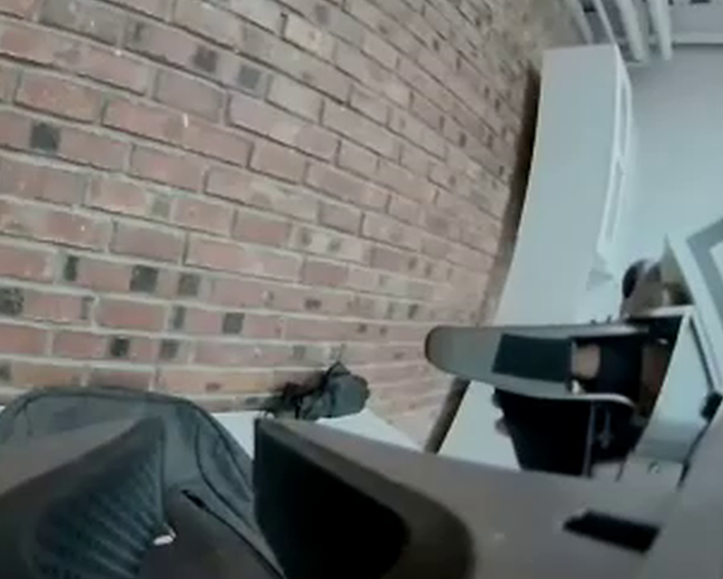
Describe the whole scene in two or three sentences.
A red brick wall with some darker bricks fills much of the view, with a dark bag and a small black bundle near its base. On the right are a tall pale panel or cabinet and some grey and black equipment. Parts of the gripper appear along the bottom edge.

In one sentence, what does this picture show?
It shows a wrist-camera view of an indoor space with a brick wall, a dark bag and some grey and black equipment.

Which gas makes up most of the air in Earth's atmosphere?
Nitrogen makes up most of Earth's atmosphere.

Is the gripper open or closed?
The gripper looks open.

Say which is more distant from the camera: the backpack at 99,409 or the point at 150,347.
The point at 150,347

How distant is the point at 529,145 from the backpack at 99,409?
1567 millimeters

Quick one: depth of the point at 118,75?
357 millimeters

